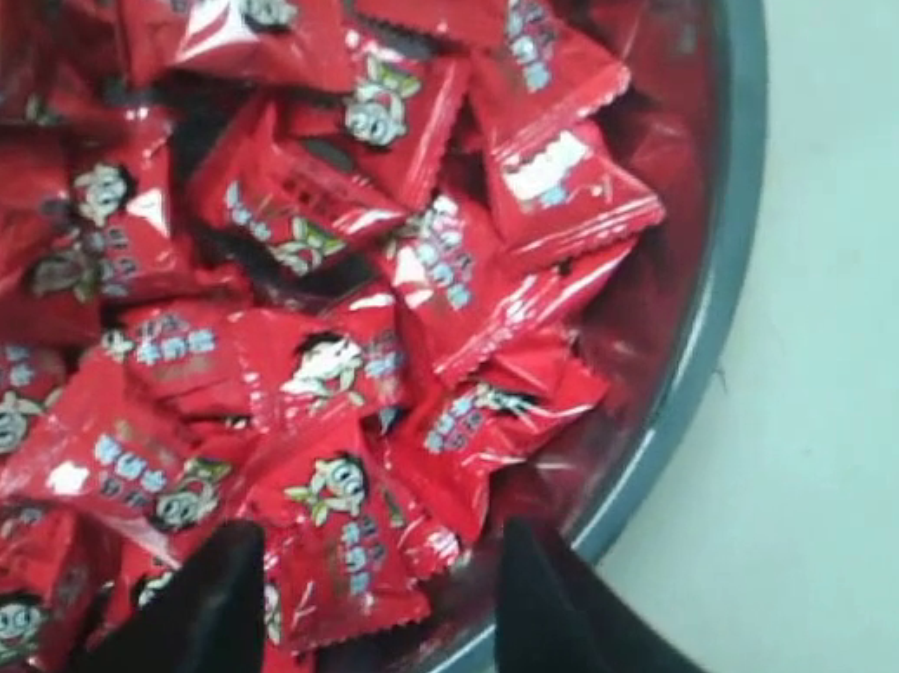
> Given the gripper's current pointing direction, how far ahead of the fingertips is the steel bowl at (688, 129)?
About 5.1 centimeters, forward only.
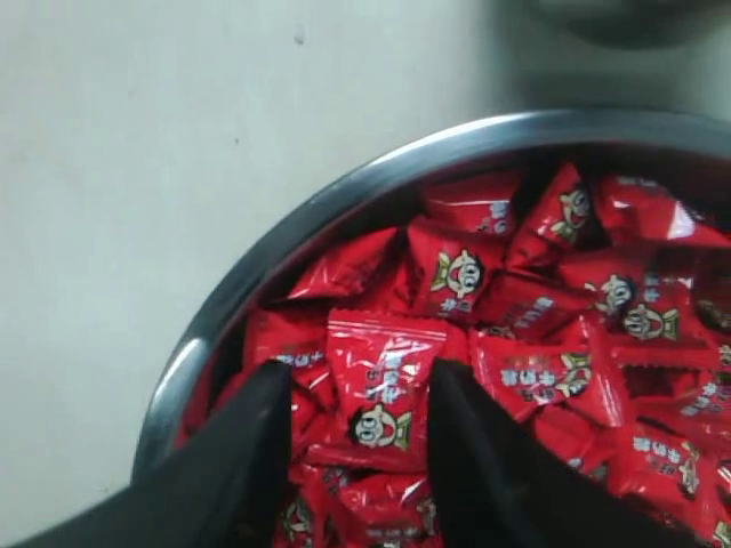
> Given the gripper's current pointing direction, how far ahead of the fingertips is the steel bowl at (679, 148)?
About 3.1 centimeters, forward only.
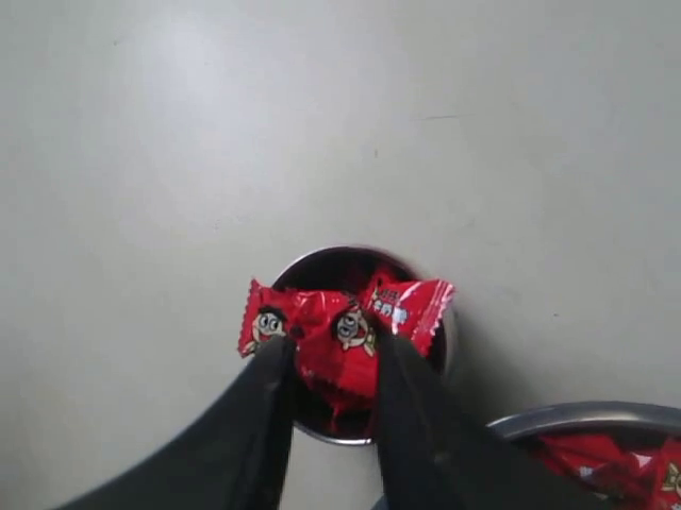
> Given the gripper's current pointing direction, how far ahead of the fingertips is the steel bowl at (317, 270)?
About 7.7 centimeters, forward only.
